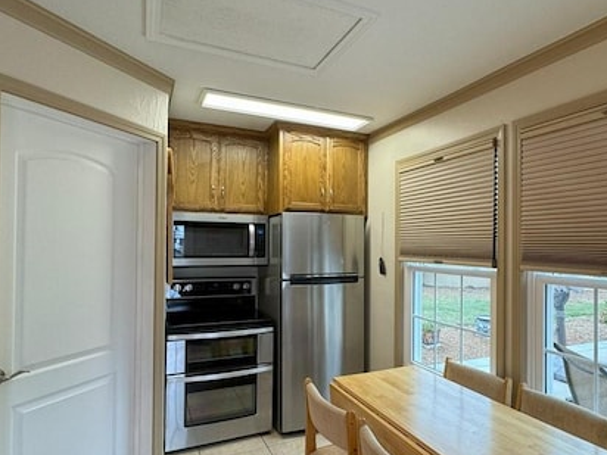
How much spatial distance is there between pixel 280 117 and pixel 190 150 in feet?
2.65

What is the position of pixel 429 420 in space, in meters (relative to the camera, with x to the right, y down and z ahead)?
(0.54, 0.82, 1.66)

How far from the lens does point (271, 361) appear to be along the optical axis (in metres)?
3.31

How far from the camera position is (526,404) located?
71.7 inches

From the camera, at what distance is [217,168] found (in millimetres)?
3535

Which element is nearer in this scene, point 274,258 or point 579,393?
point 579,393

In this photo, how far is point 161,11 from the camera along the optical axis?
6.10 ft

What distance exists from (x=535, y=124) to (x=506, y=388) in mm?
1359

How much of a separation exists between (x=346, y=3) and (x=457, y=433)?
179 cm

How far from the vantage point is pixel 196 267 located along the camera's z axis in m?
3.54

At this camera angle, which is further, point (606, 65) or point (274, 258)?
point (274, 258)

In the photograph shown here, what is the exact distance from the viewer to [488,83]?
91.3 inches

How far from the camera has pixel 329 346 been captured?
3.35 meters

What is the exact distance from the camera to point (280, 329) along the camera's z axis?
128 inches

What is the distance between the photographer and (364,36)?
195cm

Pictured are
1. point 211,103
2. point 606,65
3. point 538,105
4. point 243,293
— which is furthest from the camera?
point 243,293

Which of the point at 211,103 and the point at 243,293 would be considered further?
the point at 243,293

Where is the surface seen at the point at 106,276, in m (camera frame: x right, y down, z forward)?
(-1.04, 0.27, 2.36)

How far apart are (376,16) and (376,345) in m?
2.54

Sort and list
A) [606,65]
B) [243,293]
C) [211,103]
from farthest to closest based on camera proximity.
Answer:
[243,293] > [211,103] > [606,65]

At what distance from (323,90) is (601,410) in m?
2.33

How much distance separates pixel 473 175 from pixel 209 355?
2.27m

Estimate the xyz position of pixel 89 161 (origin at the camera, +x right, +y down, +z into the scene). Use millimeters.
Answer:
(-1083, -335, 2287)
